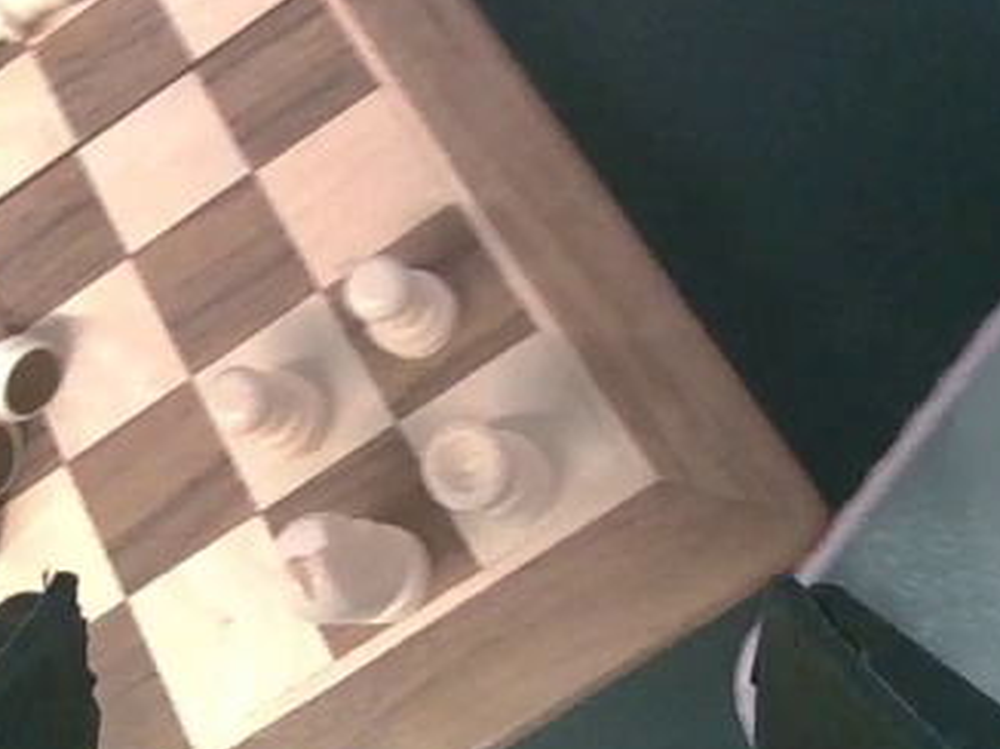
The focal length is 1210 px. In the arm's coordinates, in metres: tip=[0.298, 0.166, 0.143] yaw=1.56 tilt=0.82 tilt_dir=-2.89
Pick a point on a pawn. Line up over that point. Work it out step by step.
Pawn: pixel (406, 305)
Spot straight below the gripper: (600, 650)
Offset right in the picture ≈ -0.027 m
Offset up in the picture ≈ 0.055 m
Picture right, in the arm's axes = (cos(yaw), sin(yaw)) = (cos(1.56), sin(1.56)) = (0.011, 1.000)
Picture up, in the arm's axes = (-sin(yaw), cos(yaw)) = (-1.000, 0.011)
Move = offset right * picture right + offset up * picture up = -0.027 * (0.011, 1.000) + 0.055 * (-1.000, 0.011) = (-0.055, -0.026) m
Target = tip + move = (0.298, 0.166) + (-0.055, -0.026) = (0.243, 0.140) m
Distance to move = sqrt((-0.055)^2 + (-0.026)^2) = 0.061 m
Already lined up (within 0.02 m)? 0.061 >= 0.02, so no
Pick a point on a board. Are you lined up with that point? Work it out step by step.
Board: pixel (274, 99)
Spot straight below the gripper: (600, 650)
Offset right in the picture ≈ -0.060 m
Offset up in the picture ≈ 0.106 m
Picture right, in the arm's axes = (cos(yaw), sin(yaw)) = (cos(1.56), sin(1.56)) = (0.011, 1.000)
Picture up, in the arm's axes = (-sin(yaw), cos(yaw)) = (-1.000, 0.011)
Move = offset right * picture right + offset up * picture up = -0.060 * (0.011, 1.000) + 0.106 * (-1.000, 0.011) = (-0.107, -0.059) m
Target = tip + move = (0.298, 0.166) + (-0.107, -0.059) = (0.191, 0.107) m
Distance to move = sqrt((-0.107)^2 + (-0.059)^2) = 0.122 m
Lined up (within 0.02 m)? 0.122 >= 0.02, so no
